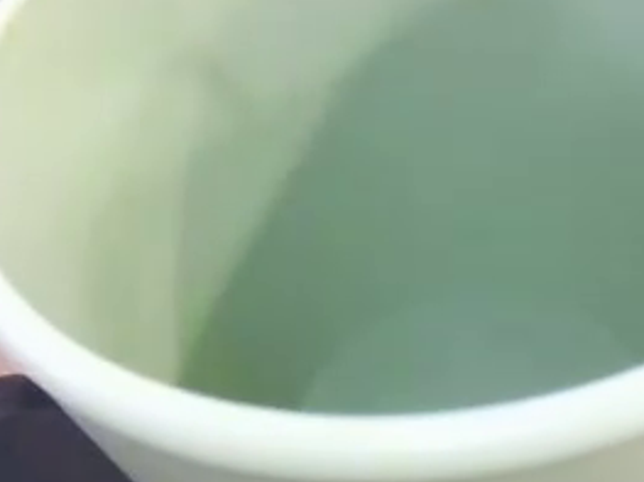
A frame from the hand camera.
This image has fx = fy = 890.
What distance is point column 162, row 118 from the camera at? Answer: 11.1 centimeters
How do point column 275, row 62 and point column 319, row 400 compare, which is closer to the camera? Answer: point column 275, row 62
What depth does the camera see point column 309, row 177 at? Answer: 13.4 centimeters
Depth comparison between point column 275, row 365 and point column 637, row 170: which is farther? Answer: point column 275, row 365
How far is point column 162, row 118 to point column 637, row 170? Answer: 6.6 centimeters
